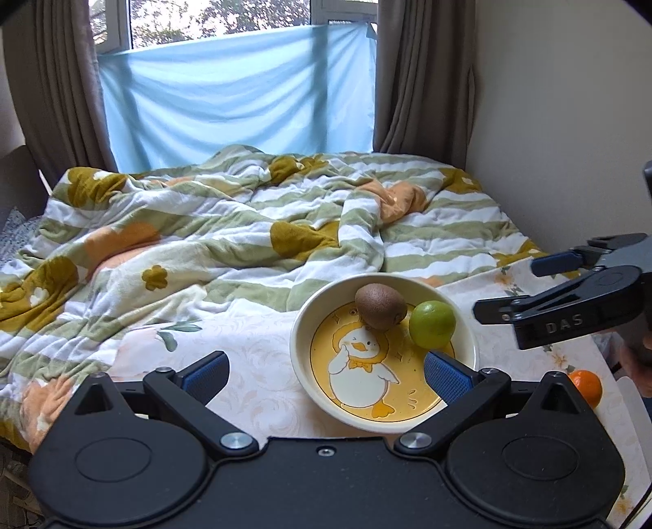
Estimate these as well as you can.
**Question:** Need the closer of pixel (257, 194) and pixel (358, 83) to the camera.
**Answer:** pixel (257, 194)

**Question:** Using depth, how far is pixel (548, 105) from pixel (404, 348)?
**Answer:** 98.5 cm

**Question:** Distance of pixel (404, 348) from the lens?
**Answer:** 32.1 cm

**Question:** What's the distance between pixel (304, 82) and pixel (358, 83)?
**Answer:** 25.6 cm

